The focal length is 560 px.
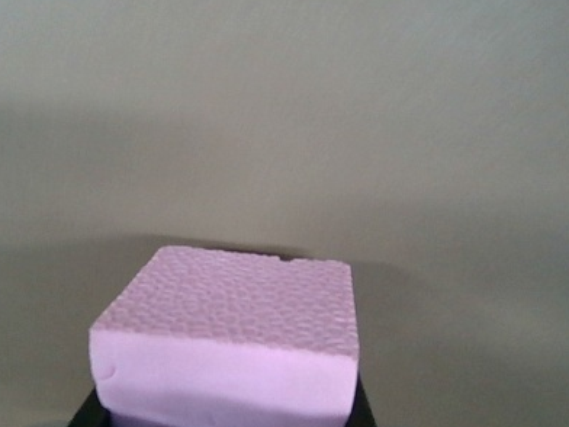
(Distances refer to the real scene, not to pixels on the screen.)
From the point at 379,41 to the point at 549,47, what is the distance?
2.22 inches

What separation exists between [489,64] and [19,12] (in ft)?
0.51

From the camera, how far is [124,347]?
12.0cm

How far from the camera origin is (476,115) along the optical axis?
0.19m

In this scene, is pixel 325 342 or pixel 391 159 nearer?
pixel 325 342

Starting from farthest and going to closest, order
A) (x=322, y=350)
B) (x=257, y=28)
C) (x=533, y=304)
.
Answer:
1. (x=533, y=304)
2. (x=257, y=28)
3. (x=322, y=350)

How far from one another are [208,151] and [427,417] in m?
0.13

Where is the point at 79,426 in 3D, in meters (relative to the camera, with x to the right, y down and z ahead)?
(-0.046, 0.047, 0.124)

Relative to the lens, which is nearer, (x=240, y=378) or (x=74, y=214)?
(x=240, y=378)

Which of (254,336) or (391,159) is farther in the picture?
(391,159)

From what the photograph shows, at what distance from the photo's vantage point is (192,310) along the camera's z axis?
0.13m

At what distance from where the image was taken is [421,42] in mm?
184

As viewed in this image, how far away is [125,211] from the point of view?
19.6 centimetres

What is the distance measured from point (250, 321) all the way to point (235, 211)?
0.07 m

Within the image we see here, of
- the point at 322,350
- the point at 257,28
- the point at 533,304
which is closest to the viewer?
the point at 322,350

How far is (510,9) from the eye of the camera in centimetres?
18.3

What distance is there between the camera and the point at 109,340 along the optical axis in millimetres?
119

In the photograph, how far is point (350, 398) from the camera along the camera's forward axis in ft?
0.40

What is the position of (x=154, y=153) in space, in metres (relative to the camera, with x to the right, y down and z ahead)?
(-0.045, -0.021, 0.192)

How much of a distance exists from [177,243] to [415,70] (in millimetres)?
101

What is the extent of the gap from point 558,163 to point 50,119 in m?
0.17

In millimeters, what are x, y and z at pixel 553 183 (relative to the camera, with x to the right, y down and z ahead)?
(93, -10, 197)

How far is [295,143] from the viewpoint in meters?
0.19
